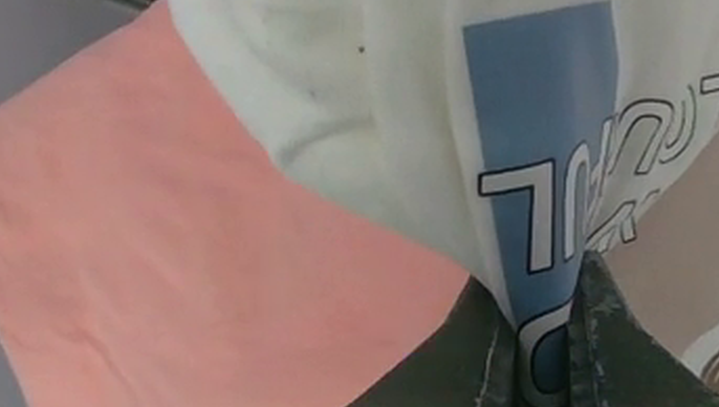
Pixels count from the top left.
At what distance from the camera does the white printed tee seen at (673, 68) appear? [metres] 0.137 m
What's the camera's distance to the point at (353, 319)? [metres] 0.331 m
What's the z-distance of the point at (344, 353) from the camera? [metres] 0.331 m
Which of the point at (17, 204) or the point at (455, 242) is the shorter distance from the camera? the point at (455, 242)
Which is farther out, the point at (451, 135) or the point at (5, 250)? the point at (5, 250)
